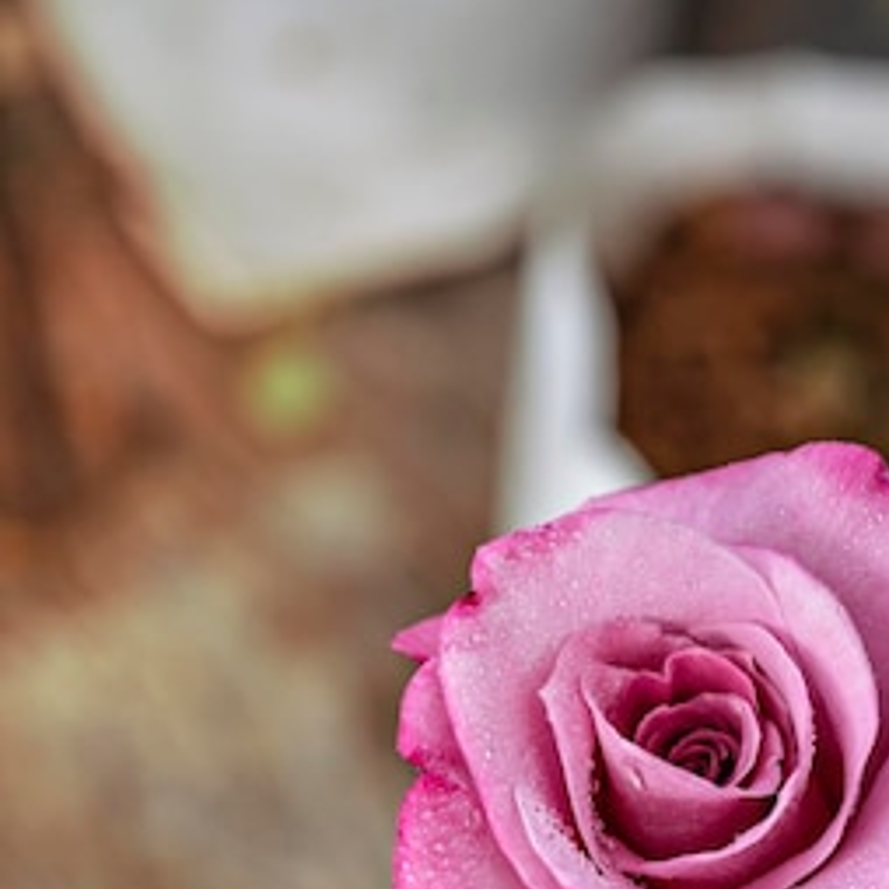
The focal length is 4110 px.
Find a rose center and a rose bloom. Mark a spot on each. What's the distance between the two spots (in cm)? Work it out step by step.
Rose center: pixel (712, 740), depth ≈ 45.8 cm
Rose bloom: pixel (754, 789), depth ≈ 45.0 cm
Difference across the image ≈ 0.7 cm
Depth difference = 45.8 − 45.0 = 0.8 cm
Total distance = √(difference across the image² + depth difference²) = √(0.7² + 0.8²) = 1.1 cm
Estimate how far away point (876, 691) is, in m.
0.45
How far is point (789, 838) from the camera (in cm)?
45.5
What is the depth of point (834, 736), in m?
0.46
